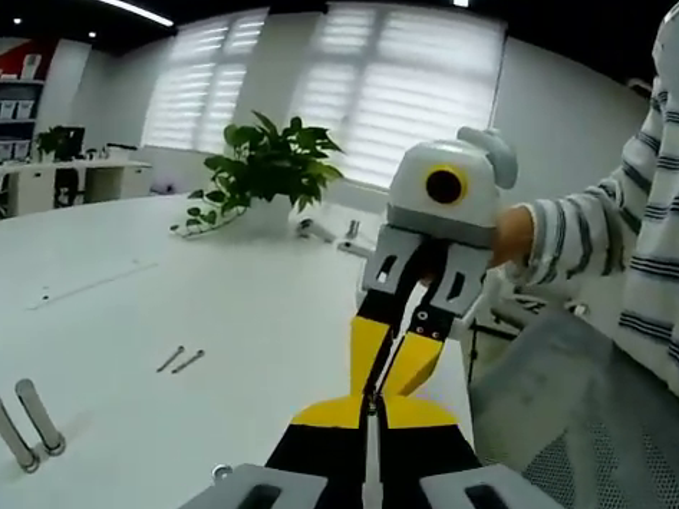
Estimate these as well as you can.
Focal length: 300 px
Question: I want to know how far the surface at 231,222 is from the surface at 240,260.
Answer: Looks like 27.7 centimeters.

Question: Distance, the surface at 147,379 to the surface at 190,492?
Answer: That's roughly 13.7 centimeters.

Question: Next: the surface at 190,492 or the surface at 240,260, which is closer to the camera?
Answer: Pretty sure it's the surface at 190,492.

